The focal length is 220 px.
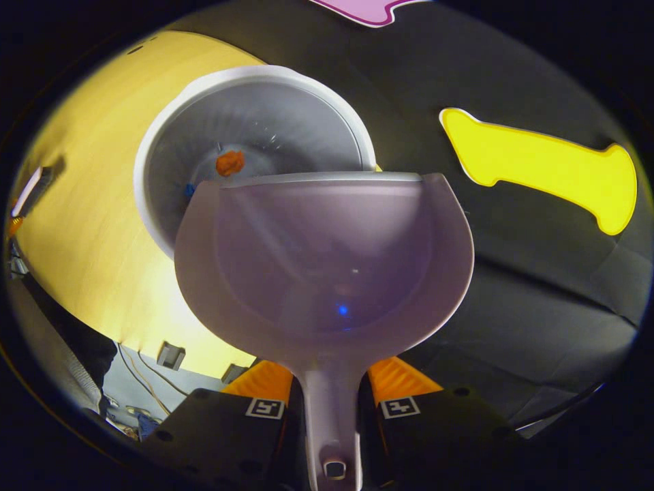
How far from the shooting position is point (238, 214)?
0.175 meters

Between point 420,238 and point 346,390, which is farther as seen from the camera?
point 420,238

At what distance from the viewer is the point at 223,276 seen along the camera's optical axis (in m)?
0.160

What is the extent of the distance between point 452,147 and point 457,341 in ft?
1.939

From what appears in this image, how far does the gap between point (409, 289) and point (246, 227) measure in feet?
0.478

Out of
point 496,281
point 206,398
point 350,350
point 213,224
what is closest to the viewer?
point 206,398

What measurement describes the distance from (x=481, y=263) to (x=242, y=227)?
56.1cm

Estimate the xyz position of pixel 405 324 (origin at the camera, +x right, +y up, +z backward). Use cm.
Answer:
(5.4, -6.1, -13.4)

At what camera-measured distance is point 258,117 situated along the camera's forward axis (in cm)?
20.7

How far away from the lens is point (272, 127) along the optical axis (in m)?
0.227

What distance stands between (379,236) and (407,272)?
0.041m

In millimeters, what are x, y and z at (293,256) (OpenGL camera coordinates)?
(-28, -10, -180)

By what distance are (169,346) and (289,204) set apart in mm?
443

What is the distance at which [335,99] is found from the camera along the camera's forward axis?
0.181 metres

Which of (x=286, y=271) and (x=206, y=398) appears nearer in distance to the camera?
(x=206, y=398)

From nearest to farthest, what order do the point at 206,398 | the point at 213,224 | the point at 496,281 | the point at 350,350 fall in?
the point at 206,398
the point at 350,350
the point at 213,224
the point at 496,281

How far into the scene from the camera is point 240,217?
176 millimetres

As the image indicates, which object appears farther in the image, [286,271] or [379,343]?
[286,271]

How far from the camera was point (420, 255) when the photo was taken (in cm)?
16.9

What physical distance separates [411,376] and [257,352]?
88 mm

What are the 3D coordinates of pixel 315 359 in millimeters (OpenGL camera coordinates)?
(-7, -75, -112)

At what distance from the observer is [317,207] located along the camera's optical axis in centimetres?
17.5

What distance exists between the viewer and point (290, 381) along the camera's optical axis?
91mm
